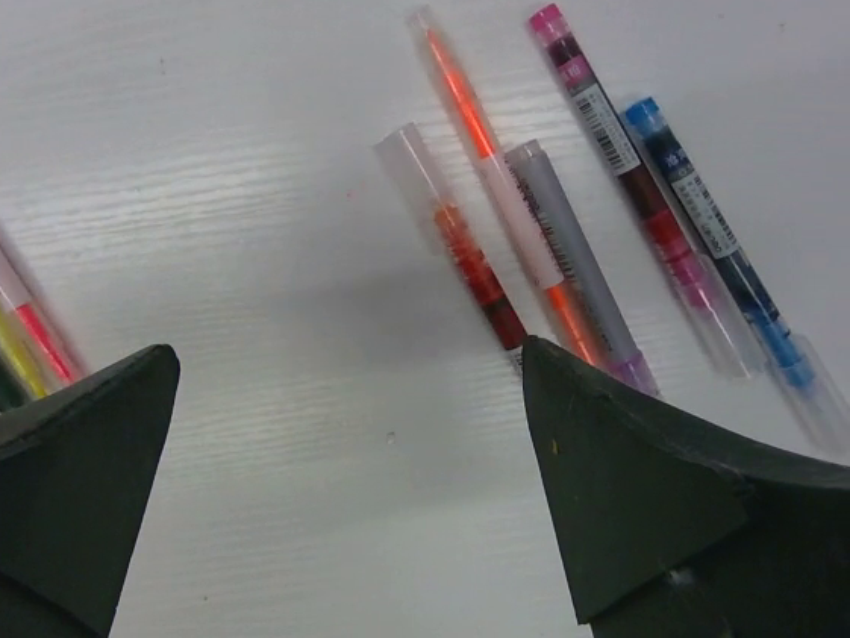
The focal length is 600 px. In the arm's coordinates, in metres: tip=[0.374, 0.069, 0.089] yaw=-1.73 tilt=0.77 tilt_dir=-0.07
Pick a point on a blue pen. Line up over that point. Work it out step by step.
Blue pen: at (821, 409)
Spot straight below the gripper: (368, 314)
Gap right in the picture ≈ 0.158 m
Gap up in the picture ≈ -0.033 m
Picture right, in the arm's axes = (cos(yaw), sin(yaw)) = (cos(-1.73), sin(-1.73)) = (-0.159, -0.987)
Picture up, in the arm's axes = (-sin(yaw), cos(yaw)) = (0.987, -0.159)
Move = gap right × picture right + gap up × picture up = 0.158 × (-0.159, -0.987) + (-0.033) × (0.987, -0.159) = (-0.058, -0.151) m
Goal = tip + move = (0.374, 0.069) + (-0.058, -0.151) = (0.316, -0.082) m
Distance to move = √((-0.058)² + (-0.151)²) = 0.162 m
Lined up to begin with (within 0.02 m)? 0.162 ≥ 0.02, so no
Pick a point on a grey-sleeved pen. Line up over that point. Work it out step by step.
Grey-sleeved pen: at (528, 161)
Spot straight below the gripper: (368, 314)
Gap right in the picture ≈ 0.053 m
Gap up in the picture ≈ 0.052 m
Picture right, in the arm's axes = (cos(yaw), sin(yaw)) = (cos(-1.73), sin(-1.73)) = (-0.159, -0.987)
Picture up, in the arm's axes = (-sin(yaw), cos(yaw)) = (0.987, -0.159)
Move = gap right × picture right + gap up × picture up = 0.053 × (-0.159, -0.987) + 0.052 × (0.987, -0.159) = (0.043, -0.061) m
Goal = tip + move = (0.374, 0.069) + (0.043, -0.061) = (0.417, 0.008) m
Distance to move = √(0.043² + (-0.061)²) = 0.075 m
Lined up to begin with (within 0.02 m)? 0.075 ≥ 0.02, so no
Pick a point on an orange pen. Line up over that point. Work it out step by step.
Orange pen: at (535, 255)
Spot straight below the gripper: (368, 314)
Gap right in the picture ≈ 0.057 m
Gap up in the picture ≈ 0.021 m
Picture right, in the arm's axes = (cos(yaw), sin(yaw)) = (cos(-1.73), sin(-1.73)) = (-0.159, -0.987)
Picture up, in the arm's axes = (-sin(yaw), cos(yaw)) = (0.987, -0.159)
Move = gap right × picture right + gap up × picture up = 0.057 × (-0.159, -0.987) + 0.021 × (0.987, -0.159) = (0.012, -0.060) m
Goal = tip + move = (0.374, 0.069) + (0.012, -0.060) = (0.386, 0.009) m
Distance to move = √(0.012² + (-0.060)²) = 0.061 m
Lined up to begin with (within 0.02 m)? 0.061 ≥ 0.02, so no
